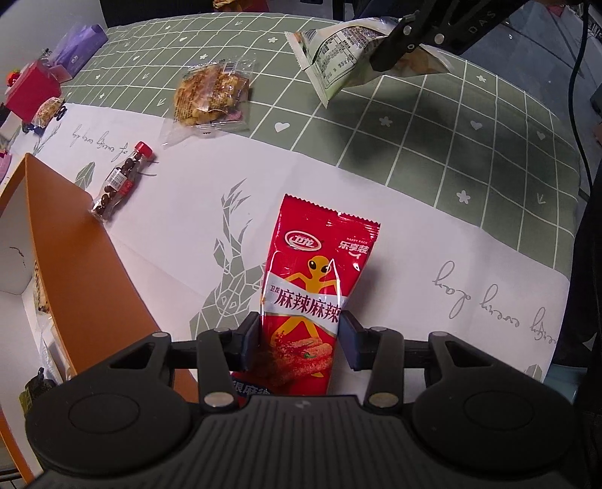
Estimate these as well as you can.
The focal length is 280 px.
Operator: which one closer to camera, point column 505, row 189 or point column 325, row 48? Use a full sentence.
Robot: Checking point column 505, row 189 against point column 325, row 48, the one with less depth is point column 325, row 48.
Operator: Estimate the distance between the camera and point column 219, row 310. Roughly is fine. Use a full sentence.
Robot: Looking through the camera, point column 219, row 310 is about 9 inches away.
Operator: Looking at this photo, what's the depth of point column 374, row 56? Roughly is fine. Use a full sentence.
Robot: The depth at point column 374, row 56 is 6 inches.
Operator: Does point column 147, row 236 lie beyond 20 inches of the camera? Write 1 for yes and 0 for no.
Robot: 0
